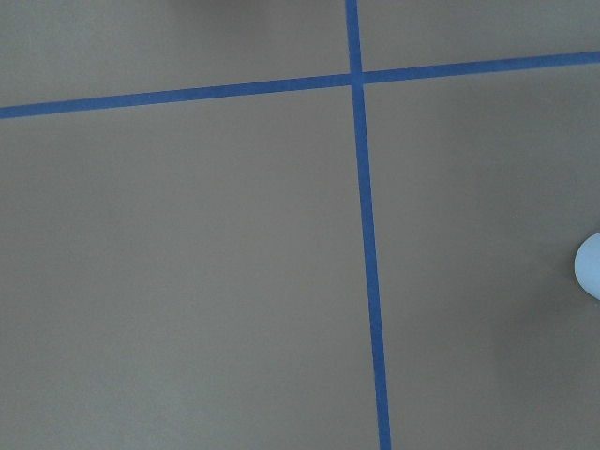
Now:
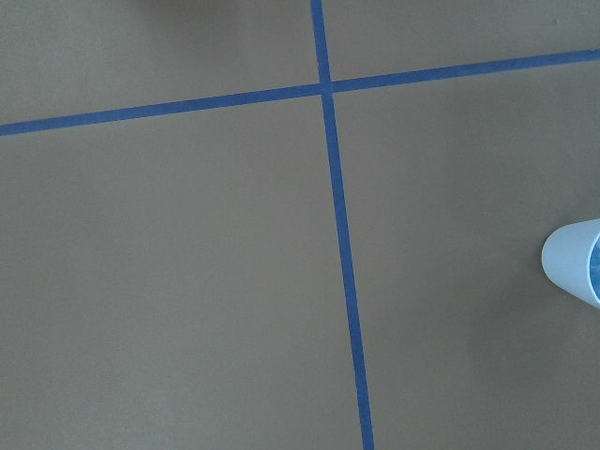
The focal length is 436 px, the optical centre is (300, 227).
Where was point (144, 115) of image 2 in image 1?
[166, 101]
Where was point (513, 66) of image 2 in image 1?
[554, 62]
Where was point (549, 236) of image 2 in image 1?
[584, 242]
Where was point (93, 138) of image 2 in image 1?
[112, 122]
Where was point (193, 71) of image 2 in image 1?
[219, 56]
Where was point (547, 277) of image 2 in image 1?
[579, 284]
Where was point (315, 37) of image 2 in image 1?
[347, 25]
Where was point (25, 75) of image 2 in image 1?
[44, 54]
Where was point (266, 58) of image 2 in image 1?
[295, 45]
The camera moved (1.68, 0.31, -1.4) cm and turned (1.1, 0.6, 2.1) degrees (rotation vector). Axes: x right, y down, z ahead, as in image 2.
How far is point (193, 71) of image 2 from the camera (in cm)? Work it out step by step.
Same point in image 1: (219, 56)
Lens distortion: small
Corrected for the turn = (219, 56) rotated by (-1.1, -0.6, -2.1) degrees = (209, 68)
Disparity in x = 209 - 193 = 16 px
Pixels from centre = 209 - 300 = -91 px
Depth = (focal length * move right - pixels from centre * move ahead) / disparity = (436 * 1.68 - (-91) * (-1.4)) / 16 = (732.48 - 127.4) / 16 = 605.08 / 16 = 37.8 cm
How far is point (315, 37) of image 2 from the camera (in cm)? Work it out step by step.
Same point in image 1: (347, 25)
Lens distortion: small
Corrected for the turn = (347, 25) rotated by (-1.1, -0.6, -2.1) degrees = (335, 34)
Disparity in x = 335 - 315 = 20 px
Pixels from centre = 335 - 300 = 35 px
Depth = (focal length * move right - pixels from centre * move ahead) / disparity = (436 * 1.68 - 35 * (-1.4)) / 20 = (732.48 - (-49)) / 20 = 781.48 / 20 = 39.1 cm
